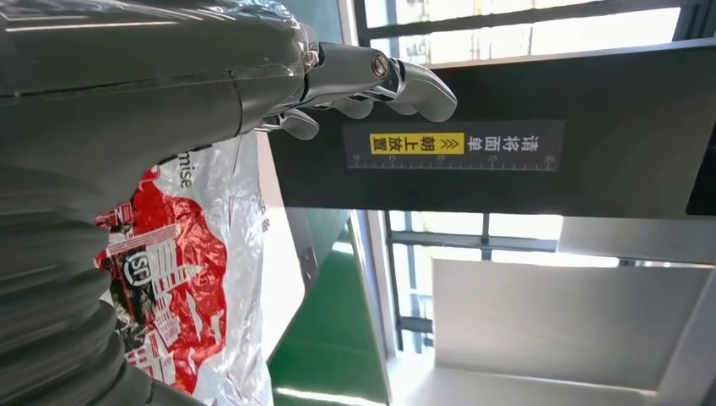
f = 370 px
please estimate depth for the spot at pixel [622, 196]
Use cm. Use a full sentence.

From where the picture was taken, the spot at pixel [622, 196] is about 25.1 centimeters away.

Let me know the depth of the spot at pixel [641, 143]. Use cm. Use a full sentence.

Measured from the camera, the spot at pixel [641, 143] is 23.2 centimeters away.

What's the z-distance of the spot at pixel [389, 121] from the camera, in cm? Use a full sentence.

From the viewpoint of this photo, the spot at pixel [389, 121] is 27.5 centimeters away.

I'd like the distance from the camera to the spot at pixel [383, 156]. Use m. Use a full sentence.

The z-distance from the camera to the spot at pixel [383, 156] is 0.290 meters.

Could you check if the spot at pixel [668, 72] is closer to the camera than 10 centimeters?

No

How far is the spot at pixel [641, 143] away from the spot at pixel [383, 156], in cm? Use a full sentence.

Measured in 3D, the distance from the spot at pixel [641, 143] to the spot at pixel [383, 156] is 17.2 centimeters.

